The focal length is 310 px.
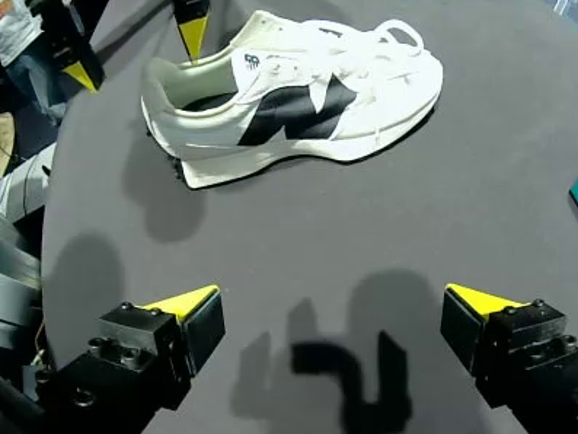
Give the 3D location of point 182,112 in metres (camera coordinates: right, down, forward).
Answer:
(-0.085, -0.078, 0.222)

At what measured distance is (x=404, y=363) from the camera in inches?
8.22

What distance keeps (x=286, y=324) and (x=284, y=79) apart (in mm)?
188

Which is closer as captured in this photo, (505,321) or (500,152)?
(505,321)

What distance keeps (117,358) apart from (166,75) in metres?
0.237

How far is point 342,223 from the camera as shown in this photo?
263 mm

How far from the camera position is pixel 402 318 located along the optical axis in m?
0.223

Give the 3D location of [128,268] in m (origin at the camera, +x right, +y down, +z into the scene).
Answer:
(-0.162, 0.055, 0.279)

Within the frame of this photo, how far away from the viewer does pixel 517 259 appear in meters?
0.217

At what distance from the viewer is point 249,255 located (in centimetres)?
26.5

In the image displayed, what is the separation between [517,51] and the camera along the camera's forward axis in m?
0.310

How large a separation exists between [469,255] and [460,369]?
0.098 metres

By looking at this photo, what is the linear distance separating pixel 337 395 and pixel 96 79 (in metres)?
0.308

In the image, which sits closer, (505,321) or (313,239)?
(505,321)

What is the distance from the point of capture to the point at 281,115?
0.231 m

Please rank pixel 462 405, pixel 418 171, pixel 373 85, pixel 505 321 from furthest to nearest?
pixel 418 171, pixel 373 85, pixel 462 405, pixel 505 321

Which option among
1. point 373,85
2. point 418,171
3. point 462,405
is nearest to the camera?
point 462,405

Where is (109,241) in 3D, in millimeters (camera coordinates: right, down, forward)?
(-195, 31, 295)

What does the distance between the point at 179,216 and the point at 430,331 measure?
0.247 metres

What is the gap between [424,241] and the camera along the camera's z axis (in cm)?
24.3

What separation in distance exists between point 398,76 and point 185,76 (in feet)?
0.641

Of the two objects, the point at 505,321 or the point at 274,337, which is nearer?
the point at 505,321

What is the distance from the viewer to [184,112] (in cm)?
22.2
